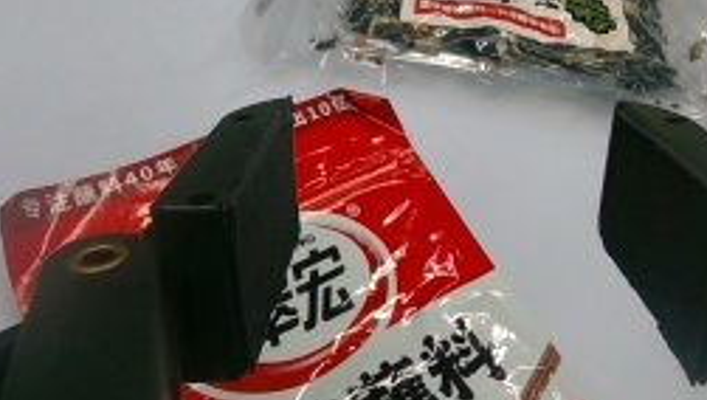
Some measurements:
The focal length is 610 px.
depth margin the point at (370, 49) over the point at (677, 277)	20.2 centimetres
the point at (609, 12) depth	31.0 centimetres
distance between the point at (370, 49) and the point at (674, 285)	22.1 centimetres
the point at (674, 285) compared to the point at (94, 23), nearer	the point at (674, 285)
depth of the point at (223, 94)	28.0 centimetres
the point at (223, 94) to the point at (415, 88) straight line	8.8 centimetres
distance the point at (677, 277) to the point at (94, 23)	28.8 centimetres
